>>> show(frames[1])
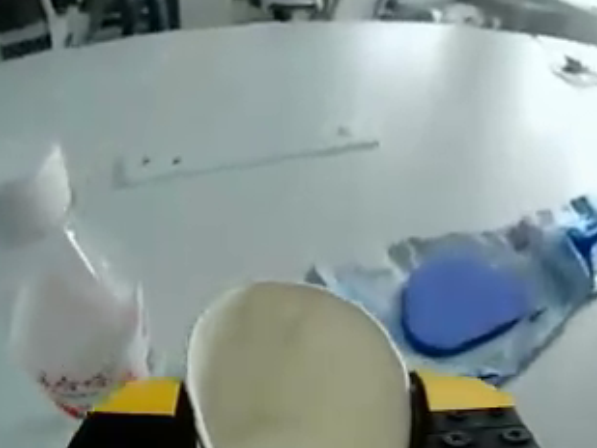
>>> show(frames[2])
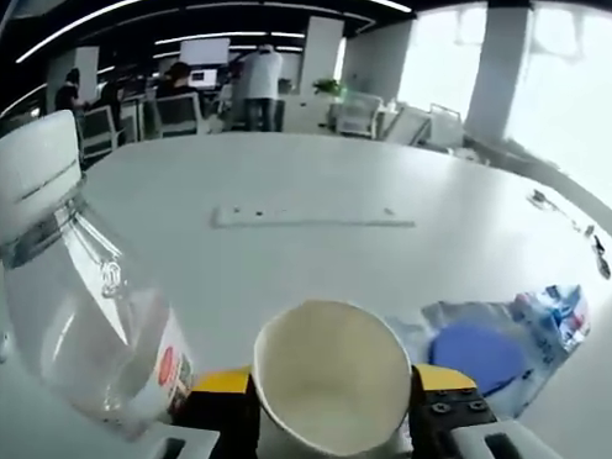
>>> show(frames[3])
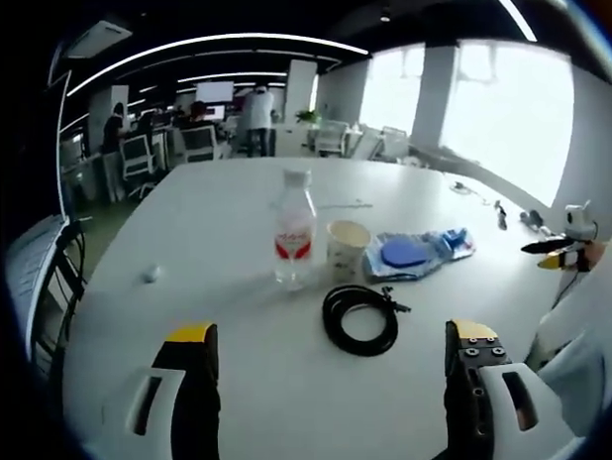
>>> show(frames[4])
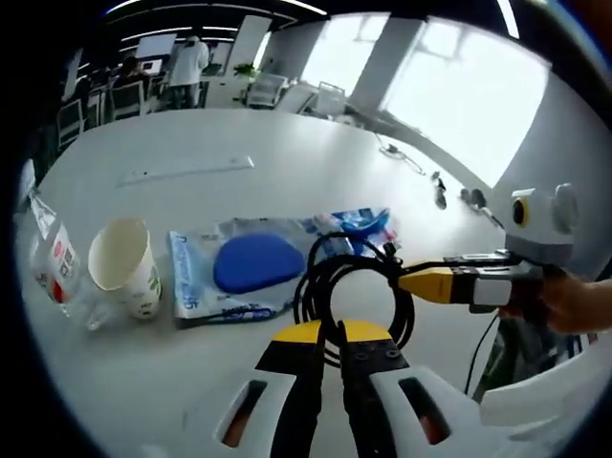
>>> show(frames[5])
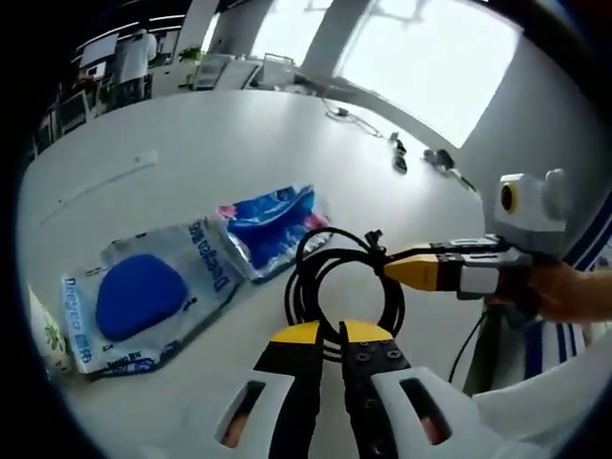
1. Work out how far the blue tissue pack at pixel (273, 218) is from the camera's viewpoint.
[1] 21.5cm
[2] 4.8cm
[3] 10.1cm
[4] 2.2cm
[1] 21.5cm
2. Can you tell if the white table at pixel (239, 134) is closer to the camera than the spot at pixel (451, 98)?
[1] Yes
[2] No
[1] Yes
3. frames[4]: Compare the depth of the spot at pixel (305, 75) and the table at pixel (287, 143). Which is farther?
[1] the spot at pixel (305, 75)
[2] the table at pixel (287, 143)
[1] the spot at pixel (305, 75)
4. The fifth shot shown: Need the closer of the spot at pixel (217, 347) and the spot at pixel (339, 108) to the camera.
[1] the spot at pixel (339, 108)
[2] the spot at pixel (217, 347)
[2] the spot at pixel (217, 347)
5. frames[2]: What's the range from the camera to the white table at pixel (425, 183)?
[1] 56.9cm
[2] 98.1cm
[1] 56.9cm
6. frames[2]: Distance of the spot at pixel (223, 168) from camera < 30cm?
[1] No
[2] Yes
[1] No
